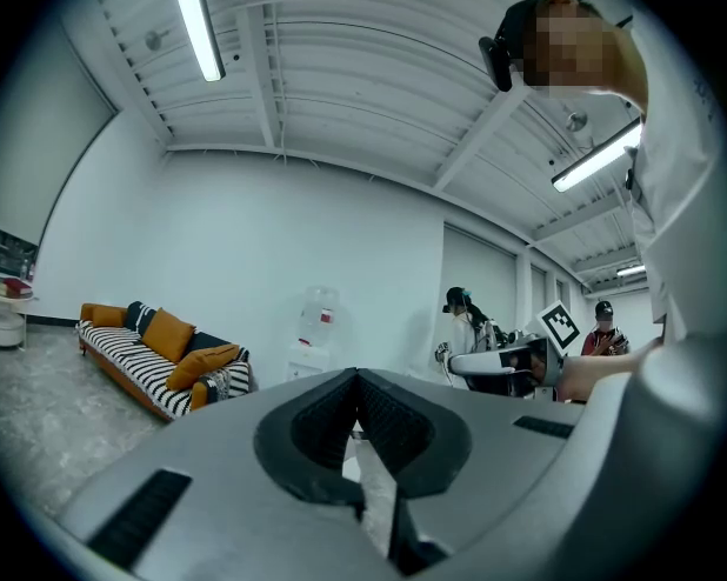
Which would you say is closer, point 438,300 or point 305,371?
point 305,371

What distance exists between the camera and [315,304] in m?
1.351

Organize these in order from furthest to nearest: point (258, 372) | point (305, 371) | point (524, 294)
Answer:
1. point (524, 294)
2. point (258, 372)
3. point (305, 371)

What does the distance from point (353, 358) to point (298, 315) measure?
64.8cm

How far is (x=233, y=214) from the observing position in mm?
1637

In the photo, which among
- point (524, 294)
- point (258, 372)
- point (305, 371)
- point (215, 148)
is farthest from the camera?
point (524, 294)

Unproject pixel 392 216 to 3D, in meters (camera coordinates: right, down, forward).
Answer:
(0.346, -0.876, 2.012)

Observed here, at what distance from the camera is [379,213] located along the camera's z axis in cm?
198.2

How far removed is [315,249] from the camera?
5.710 feet

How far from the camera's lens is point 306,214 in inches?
70.82

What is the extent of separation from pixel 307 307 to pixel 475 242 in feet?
8.632

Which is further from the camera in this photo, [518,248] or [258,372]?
[518,248]

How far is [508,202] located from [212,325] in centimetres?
397.1

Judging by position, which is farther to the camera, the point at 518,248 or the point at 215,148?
the point at 518,248

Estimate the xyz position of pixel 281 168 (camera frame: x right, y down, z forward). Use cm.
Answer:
(-103.2, -154.7, 186.1)

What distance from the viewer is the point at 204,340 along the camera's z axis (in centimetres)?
128.8

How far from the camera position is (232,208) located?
5.402 feet

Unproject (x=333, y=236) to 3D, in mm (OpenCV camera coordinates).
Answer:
(-315, -565, 1808)

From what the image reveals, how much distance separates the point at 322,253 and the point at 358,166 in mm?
1174

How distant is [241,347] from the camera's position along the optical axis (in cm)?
141.4

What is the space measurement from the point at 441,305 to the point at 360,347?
3.627 ft

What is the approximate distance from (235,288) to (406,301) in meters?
1.728

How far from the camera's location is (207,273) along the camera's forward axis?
4.818 ft
